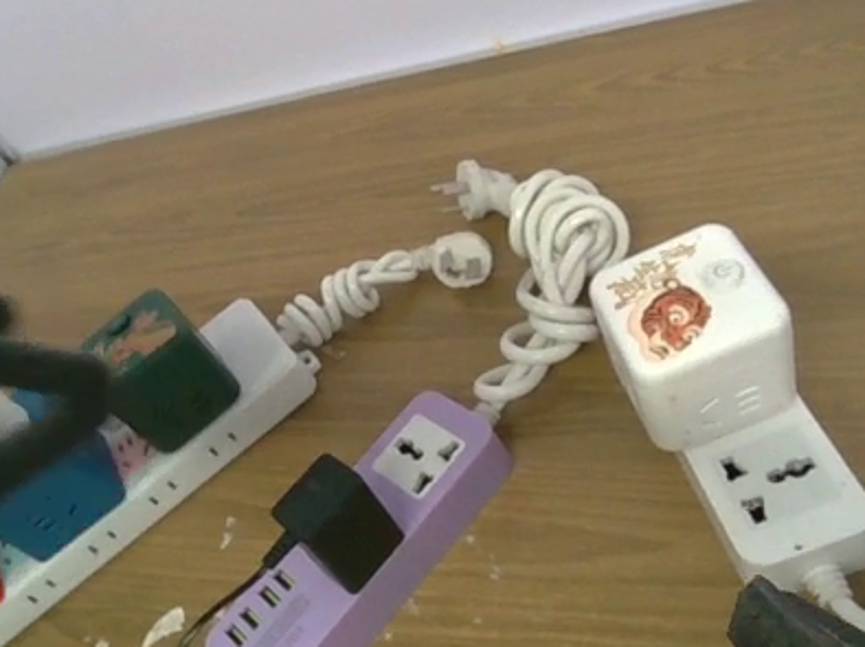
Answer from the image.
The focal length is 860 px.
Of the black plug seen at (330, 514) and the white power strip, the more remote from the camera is the white power strip.
